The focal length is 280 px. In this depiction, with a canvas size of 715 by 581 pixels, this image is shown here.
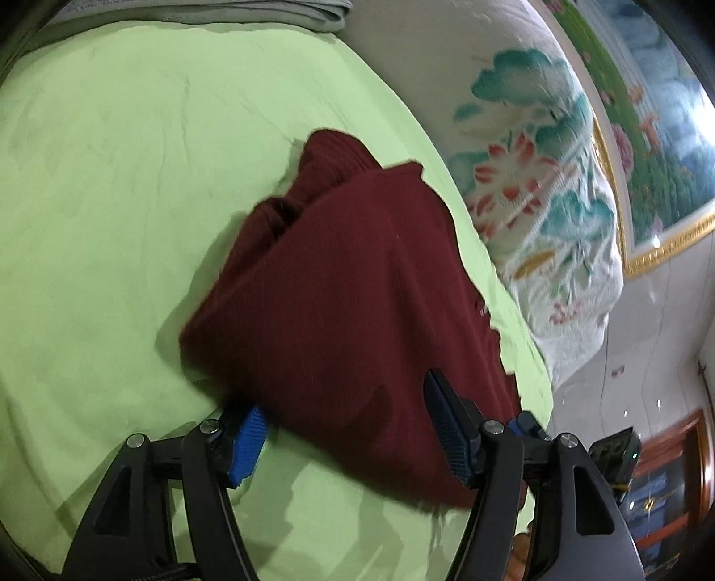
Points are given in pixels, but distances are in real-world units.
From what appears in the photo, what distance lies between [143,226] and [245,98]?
14.0 cm

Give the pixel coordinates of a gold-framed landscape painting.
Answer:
(662, 134)

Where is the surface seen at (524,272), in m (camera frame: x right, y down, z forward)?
(0.408, -0.066, 0.567)

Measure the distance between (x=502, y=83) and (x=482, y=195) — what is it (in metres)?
0.228

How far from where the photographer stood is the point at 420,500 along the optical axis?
0.168 metres

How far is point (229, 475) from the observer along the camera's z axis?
0.193 feet

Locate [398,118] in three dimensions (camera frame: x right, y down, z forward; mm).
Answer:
(69, -274, 349)

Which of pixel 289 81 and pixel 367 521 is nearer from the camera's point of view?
pixel 367 521

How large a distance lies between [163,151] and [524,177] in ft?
1.767

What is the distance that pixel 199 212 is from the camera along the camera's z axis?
11.7cm

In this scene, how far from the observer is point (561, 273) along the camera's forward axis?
570 millimetres

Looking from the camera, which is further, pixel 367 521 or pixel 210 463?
pixel 367 521

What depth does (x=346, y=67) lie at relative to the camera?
11.26 inches

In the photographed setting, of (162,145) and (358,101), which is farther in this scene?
(358,101)

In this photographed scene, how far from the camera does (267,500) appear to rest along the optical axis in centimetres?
9.6

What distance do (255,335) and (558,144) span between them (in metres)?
0.554

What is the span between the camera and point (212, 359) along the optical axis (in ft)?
0.311

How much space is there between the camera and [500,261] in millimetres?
546
